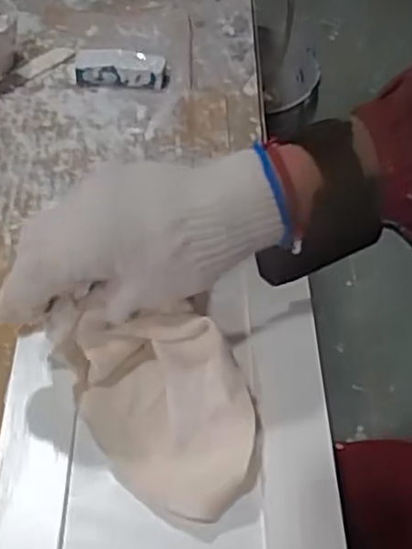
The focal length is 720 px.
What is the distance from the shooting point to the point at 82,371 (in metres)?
0.397

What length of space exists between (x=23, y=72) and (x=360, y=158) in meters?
0.367

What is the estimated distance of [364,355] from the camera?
4.421ft

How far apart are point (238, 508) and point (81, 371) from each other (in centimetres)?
10.9

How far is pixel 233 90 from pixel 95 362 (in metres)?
0.307

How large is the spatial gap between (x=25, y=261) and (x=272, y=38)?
1.305 metres

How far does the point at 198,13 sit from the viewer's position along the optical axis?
0.679 meters

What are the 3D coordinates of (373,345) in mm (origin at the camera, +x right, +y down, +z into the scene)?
(308, 129, 1357)

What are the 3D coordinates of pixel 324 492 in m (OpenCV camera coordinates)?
(0.060, 0.110, 0.378)

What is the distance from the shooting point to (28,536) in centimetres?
35.9

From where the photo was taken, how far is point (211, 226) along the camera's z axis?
1.102 feet

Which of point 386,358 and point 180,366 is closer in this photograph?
point 180,366

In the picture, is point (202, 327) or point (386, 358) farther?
point (386, 358)

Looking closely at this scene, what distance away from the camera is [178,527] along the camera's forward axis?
1.206ft

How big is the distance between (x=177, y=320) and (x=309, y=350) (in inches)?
3.70

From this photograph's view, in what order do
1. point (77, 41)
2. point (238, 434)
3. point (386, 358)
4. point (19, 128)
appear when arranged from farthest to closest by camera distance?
point (386, 358), point (77, 41), point (19, 128), point (238, 434)

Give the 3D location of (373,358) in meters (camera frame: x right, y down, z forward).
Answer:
(0.307, 0.152, 1.353)

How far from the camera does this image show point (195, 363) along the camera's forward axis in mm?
369

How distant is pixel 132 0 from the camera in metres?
0.693

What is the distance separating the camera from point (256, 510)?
0.375m

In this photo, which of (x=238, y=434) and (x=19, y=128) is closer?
(x=238, y=434)

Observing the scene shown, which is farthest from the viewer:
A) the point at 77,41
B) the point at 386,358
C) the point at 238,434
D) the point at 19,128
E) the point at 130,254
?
the point at 386,358

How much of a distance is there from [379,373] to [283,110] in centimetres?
50.9
